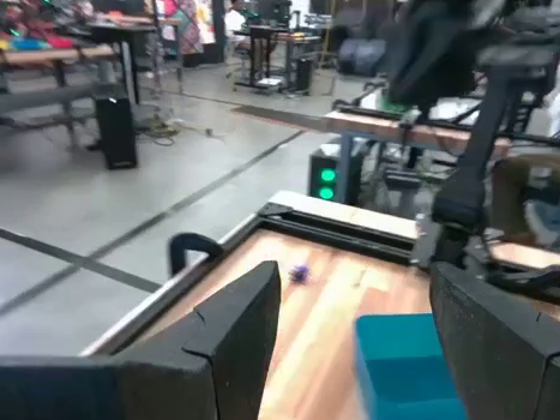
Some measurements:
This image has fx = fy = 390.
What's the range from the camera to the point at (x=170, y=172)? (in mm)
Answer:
3443 mm
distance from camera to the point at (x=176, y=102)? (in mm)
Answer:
5505 mm
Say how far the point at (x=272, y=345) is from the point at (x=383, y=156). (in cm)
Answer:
298.2 cm
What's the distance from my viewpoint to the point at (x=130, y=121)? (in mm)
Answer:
3346 mm
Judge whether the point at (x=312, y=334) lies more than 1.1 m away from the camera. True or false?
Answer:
false
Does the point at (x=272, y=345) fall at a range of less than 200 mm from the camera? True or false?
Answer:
true
